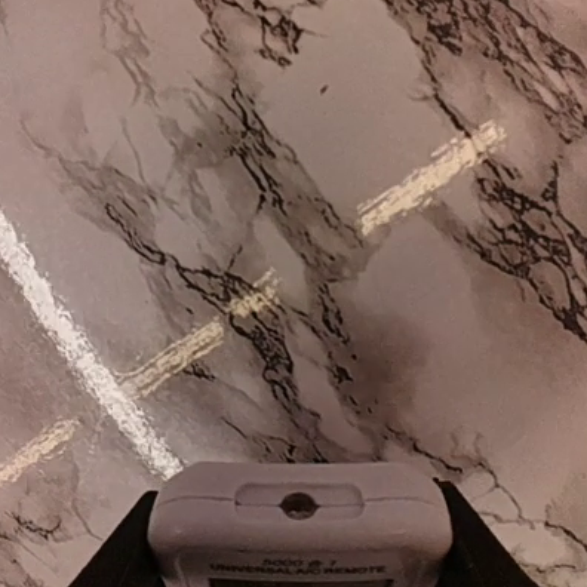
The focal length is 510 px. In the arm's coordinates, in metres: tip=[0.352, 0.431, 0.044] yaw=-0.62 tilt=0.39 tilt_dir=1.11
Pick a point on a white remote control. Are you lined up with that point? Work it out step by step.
White remote control: pixel (261, 540)
Going straight down, the gripper lands at: (296, 511)
Error right in the image ≈ -0.004 m
Error up in the image ≈ 0.016 m, after correcting for the viewing angle (in raw pixels, the point is below the landing spot)
Image right, in the arm's axes = (cos(yaw), sin(yaw)) = (cos(-0.62), sin(-0.62)) = (0.814, -0.581)
Image up, in the arm's axes = (-sin(yaw), cos(yaw)) = (0.581, 0.814)
Move = error right × image right + error up × image up = -0.004 × (0.814, -0.581) + 0.016 × (0.581, 0.814) = (0.006, 0.015) m
New position = tip + move = (0.352, 0.431) + (0.006, 0.015) = (0.358, 0.446) m
Length of the move = √(0.006² + 0.015²) = 0.016 m
Lined up (within 0.02 m)? 0.016 < 0.02, so yes
